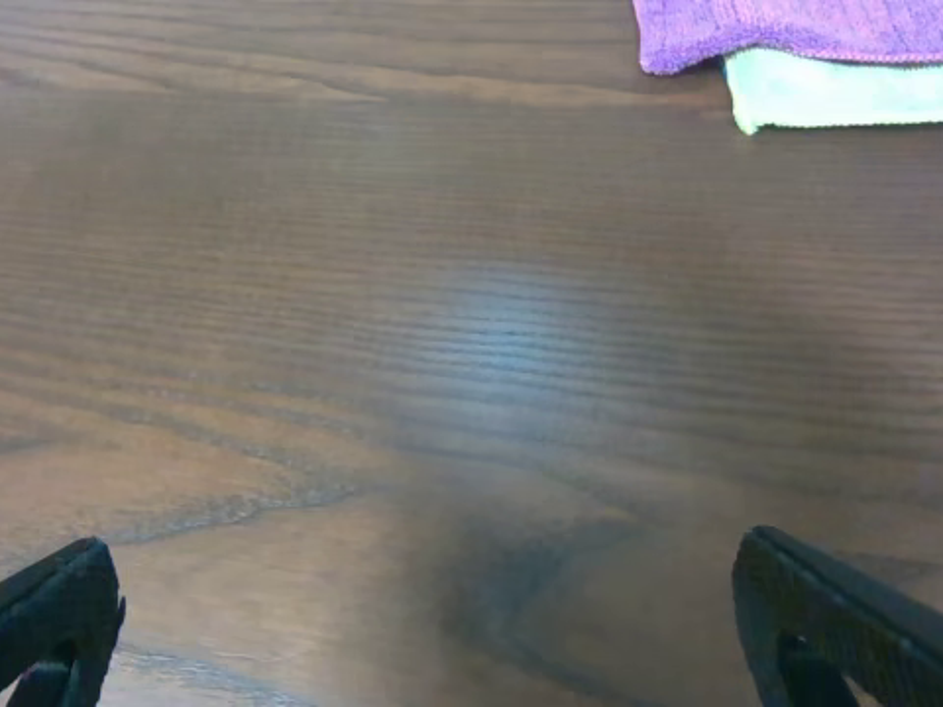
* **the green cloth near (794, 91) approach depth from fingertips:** 8.2 inches
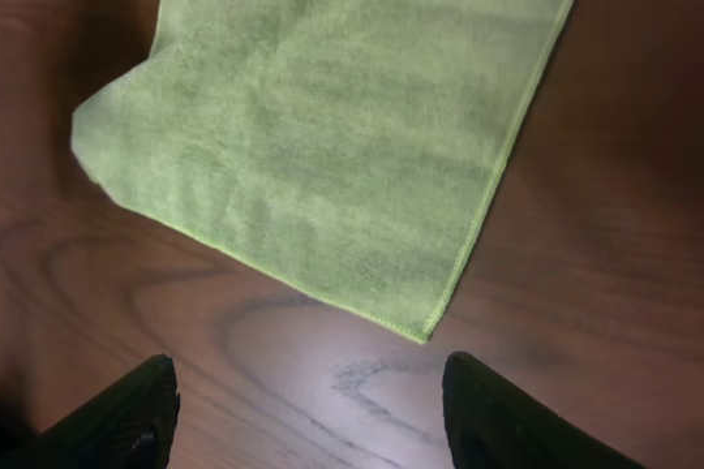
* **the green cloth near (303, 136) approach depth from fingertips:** 7.4 inches
